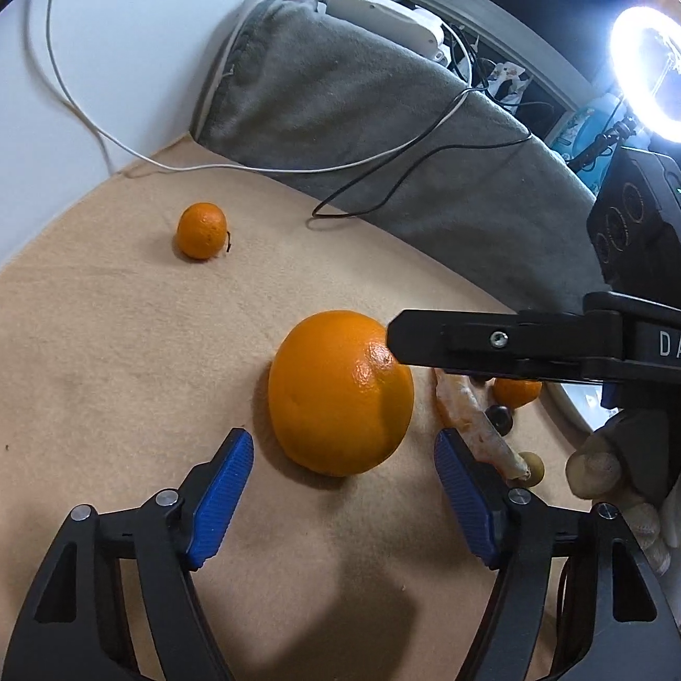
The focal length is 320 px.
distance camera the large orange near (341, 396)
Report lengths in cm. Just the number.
11.4
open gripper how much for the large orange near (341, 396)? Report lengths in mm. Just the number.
59
